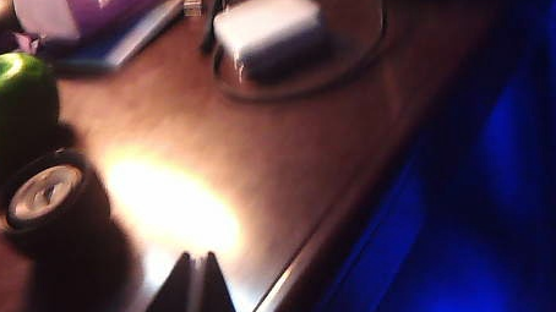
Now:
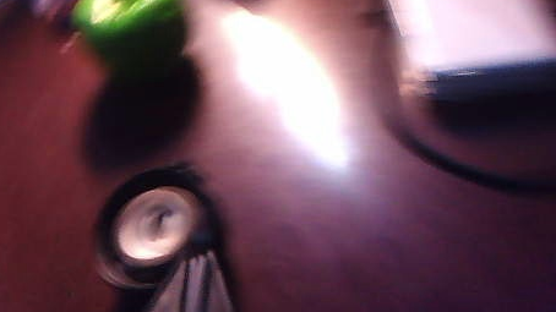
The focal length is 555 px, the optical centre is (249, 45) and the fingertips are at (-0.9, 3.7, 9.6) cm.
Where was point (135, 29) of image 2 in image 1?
[7, 89]
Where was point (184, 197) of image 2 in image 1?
[66, 169]
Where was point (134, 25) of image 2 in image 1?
[5, 86]
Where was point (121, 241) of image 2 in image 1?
[19, 214]
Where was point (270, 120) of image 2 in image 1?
[136, 130]
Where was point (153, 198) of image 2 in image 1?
[41, 177]
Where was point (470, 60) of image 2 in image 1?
[261, 38]
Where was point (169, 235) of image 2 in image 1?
[59, 194]
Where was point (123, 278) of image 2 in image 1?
[24, 229]
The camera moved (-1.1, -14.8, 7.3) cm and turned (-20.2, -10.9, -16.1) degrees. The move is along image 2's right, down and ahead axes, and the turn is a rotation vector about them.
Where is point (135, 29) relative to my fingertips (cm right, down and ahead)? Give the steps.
Same point in image 1: (7, 89)
Lens distortion: small
Corrected for the turn = (7, 89) rotated by (20.2, 10.9, 16.1) degrees = (140, -160)
Parallax in y = -160 - 29 = -189 px
Pixels from centre = -160 - 45 = -205 px
Depth = (focal length × move down - pixels from centre × move ahead) / parallax = (555 × (-14.8) - (-205) × 7.3) / (-189) = (-8214 - (-1496.5)) / (-189) = -6717.5 / (-189) = 35.5 cm
Right of the camera = (x - centre x) × depth / focal length = (135 - 249) × 35.5 / 555 = -7.3 cm
Down from the camera = (y - centre y) × depth / focal length = (29 - 45) × 35.5 / 555 = -1.0 cm
From the fingertips = (right, down, depth) - fingertips = (-7.3, -1.0, 35.5) - (-0.9, 3.7, 9.6) = (-6.4, -4.7, 25.9) cm
Between the fingers? no
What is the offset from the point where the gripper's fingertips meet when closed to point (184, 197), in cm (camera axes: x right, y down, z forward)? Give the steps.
Same point in image 1: (66, 169)
Lens distortion: small
Corrected for the turn = (66, 169) rotated by (20.2, 10.9, 16.1) degrees = (179, -67)
Parallax in y = -67 - 197 = -264 px
Pixels from centre = -67 - 45 = -112 px
Depth = (focal length × move down - pixels from centre × move ahead) / parallax = (555 × (-14.8) - (-112) × 7.3) / (-264) = (-8214 - (-817.6)) / (-264) = -7396.4 / (-264) = 28.0 cm
Right of the camera = (x - centre x) × depth / focal length = (184 - 249) × 28.0 / 555 = -3.3 cm
Down from the camera = (y - centre y) × depth / focal length = (197 - 45) × 28.0 / 555 = 7.7 cm
From the fingertips = (right, down, depth) - fingertips = (-3.3, 7.7, 28.0) - (-0.9, 3.7, 9.6) = (-2.4, 4.0, 18.4) cm
Between the fingers? no
